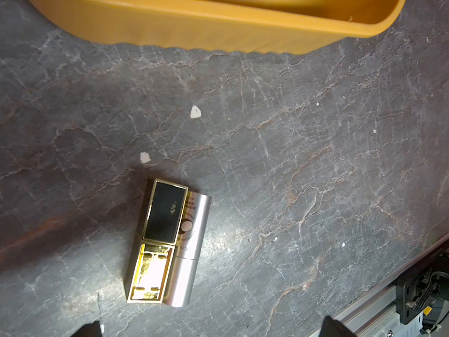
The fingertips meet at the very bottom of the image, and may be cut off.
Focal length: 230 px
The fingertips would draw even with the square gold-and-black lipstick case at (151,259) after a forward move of 2 in.
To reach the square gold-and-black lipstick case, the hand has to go left.
